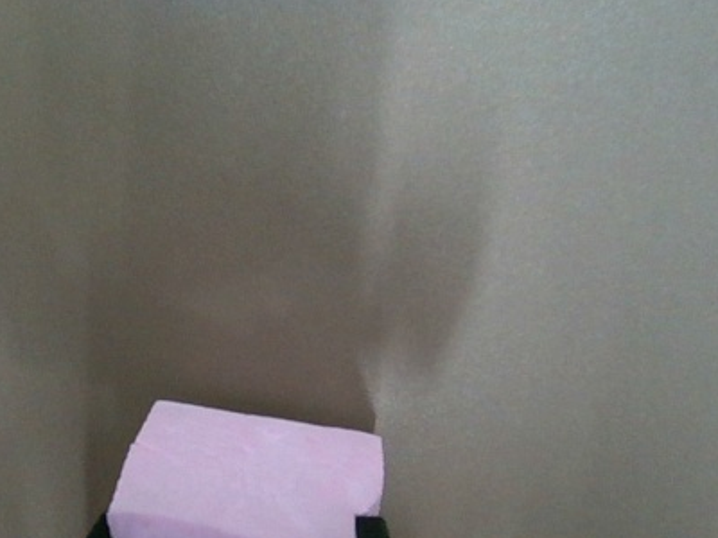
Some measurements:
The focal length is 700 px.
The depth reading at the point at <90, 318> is 190 mm.
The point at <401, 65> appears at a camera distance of 179 mm.
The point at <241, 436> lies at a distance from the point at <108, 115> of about 91 mm.
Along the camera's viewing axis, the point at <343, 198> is 185 mm out.
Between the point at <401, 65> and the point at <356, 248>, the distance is 47 mm.
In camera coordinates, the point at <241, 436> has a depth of 168 mm.
